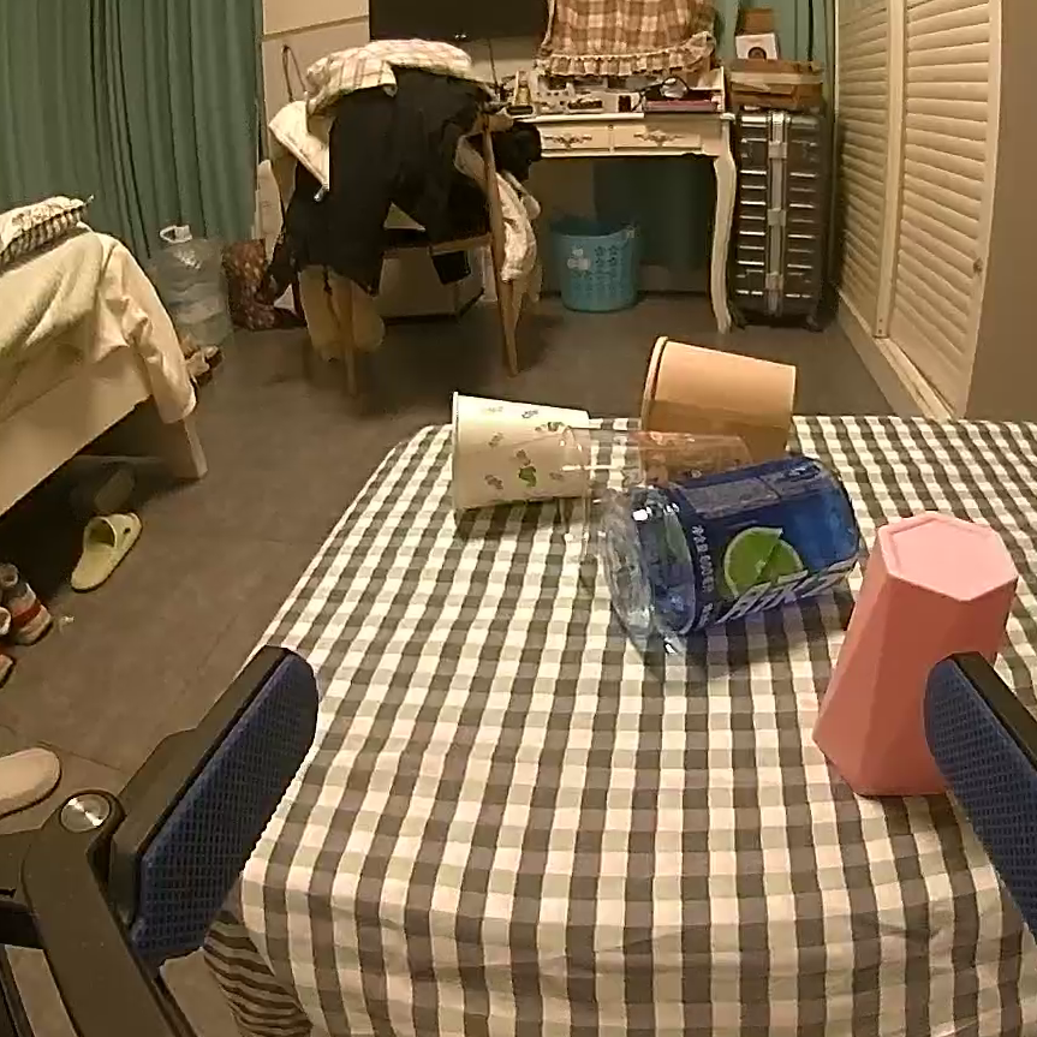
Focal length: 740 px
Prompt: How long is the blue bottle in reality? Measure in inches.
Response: Approximately 4.7 in

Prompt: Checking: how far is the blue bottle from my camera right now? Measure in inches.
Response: Approximately 12.5 in

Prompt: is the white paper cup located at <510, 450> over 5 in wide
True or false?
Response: False

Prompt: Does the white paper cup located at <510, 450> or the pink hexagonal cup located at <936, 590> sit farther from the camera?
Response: The white paper cup

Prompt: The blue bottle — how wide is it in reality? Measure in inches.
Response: Approximately 2.6 in

